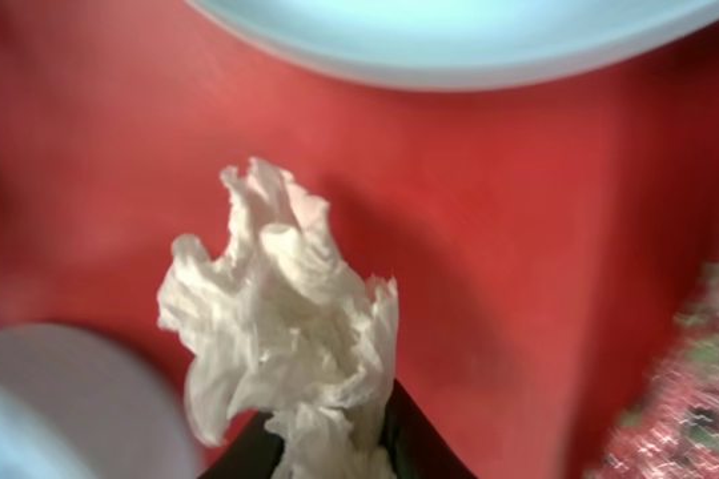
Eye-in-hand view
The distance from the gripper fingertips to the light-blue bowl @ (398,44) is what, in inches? 3.1
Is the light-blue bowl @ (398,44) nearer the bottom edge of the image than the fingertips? no
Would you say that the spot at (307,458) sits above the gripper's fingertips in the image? no
